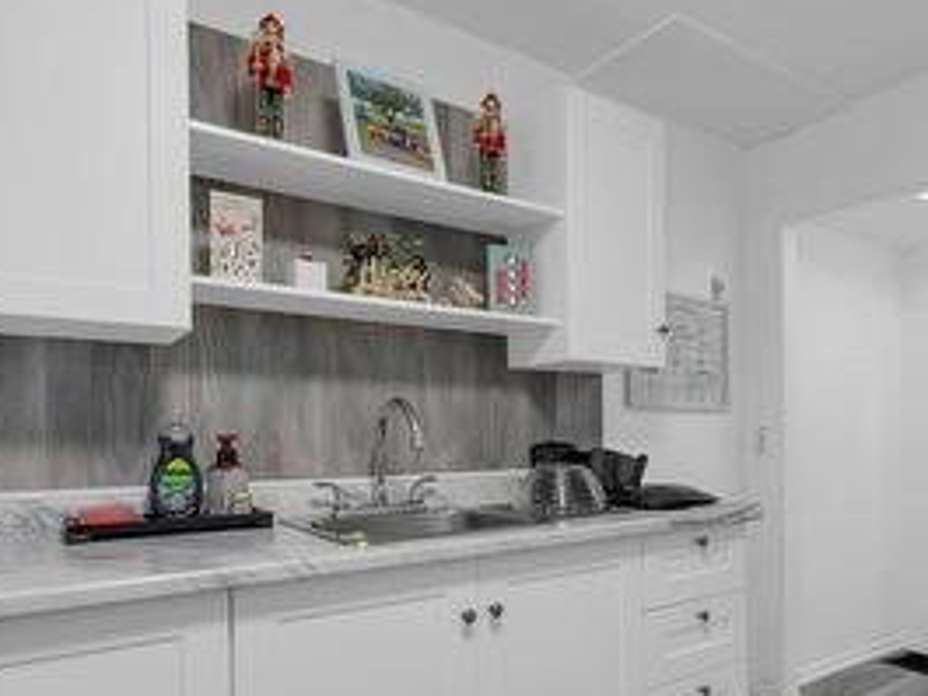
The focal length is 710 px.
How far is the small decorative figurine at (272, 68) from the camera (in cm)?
176.7
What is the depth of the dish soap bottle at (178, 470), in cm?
163.7
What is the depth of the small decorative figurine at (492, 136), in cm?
222.3
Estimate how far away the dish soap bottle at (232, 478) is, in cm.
170.8
